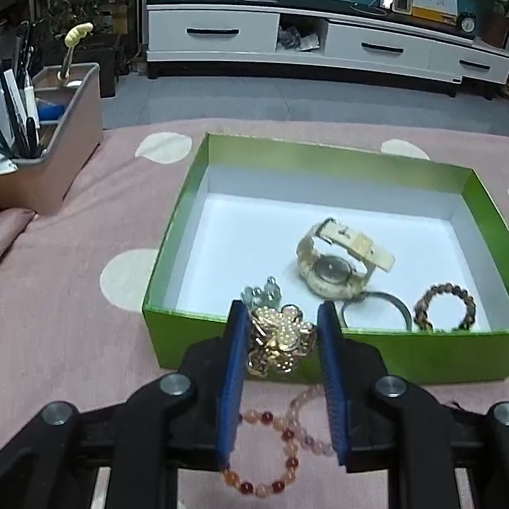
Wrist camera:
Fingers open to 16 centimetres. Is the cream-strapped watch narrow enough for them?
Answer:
yes
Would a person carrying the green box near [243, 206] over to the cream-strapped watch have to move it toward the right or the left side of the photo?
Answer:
right
